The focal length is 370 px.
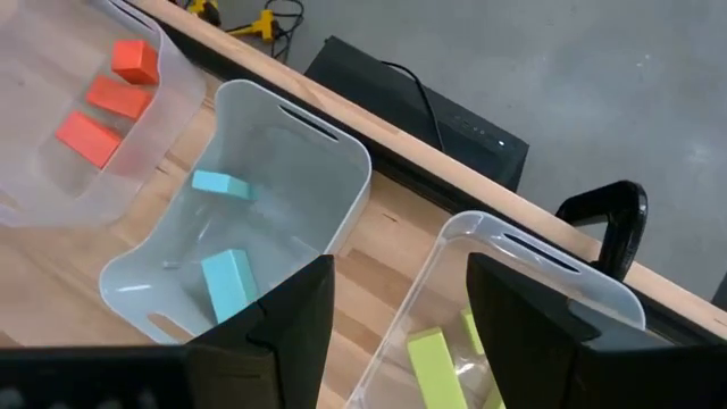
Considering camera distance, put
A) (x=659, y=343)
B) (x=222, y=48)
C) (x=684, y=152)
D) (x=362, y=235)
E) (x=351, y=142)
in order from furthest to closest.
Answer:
(x=684, y=152) → (x=222, y=48) → (x=362, y=235) → (x=351, y=142) → (x=659, y=343)

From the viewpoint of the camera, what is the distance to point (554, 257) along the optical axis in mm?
271

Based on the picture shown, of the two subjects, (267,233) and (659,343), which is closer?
(659,343)

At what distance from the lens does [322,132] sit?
30.4 centimetres

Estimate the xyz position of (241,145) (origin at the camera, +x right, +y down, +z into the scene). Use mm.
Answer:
(-121, -56, 345)

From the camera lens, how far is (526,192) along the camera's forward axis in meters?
1.179

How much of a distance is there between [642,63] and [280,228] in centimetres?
141.9

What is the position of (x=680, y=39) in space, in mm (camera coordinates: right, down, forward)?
(1042, -560, 1222)

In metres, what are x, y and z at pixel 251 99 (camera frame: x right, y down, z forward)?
(-0.097, -0.087, 0.301)

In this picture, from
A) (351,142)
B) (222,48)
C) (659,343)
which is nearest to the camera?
(659,343)

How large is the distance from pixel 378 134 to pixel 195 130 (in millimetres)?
187

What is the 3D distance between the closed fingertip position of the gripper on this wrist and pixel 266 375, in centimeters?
6.0

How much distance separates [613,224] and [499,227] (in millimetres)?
111

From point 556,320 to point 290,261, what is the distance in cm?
29.4

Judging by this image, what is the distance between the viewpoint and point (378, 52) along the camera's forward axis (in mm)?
1316

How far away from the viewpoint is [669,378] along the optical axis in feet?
0.137

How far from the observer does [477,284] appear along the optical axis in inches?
3.76

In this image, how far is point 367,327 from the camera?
1.063 feet

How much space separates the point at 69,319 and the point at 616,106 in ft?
4.798

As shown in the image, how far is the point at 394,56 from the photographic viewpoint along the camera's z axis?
1.307m

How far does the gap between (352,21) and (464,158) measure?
35.90 inches

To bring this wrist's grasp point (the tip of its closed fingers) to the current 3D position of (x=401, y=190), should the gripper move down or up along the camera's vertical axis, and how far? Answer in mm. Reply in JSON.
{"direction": "up", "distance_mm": 33}

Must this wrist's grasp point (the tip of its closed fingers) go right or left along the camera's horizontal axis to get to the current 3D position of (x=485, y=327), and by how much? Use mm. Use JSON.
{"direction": "right", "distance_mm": 18}

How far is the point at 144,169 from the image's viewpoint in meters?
0.357

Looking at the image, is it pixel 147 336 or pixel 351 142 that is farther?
pixel 147 336

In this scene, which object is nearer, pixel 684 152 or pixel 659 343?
pixel 659 343

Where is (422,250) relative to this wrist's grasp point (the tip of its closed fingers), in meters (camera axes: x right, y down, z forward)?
(0.036, 0.021, 0.221)
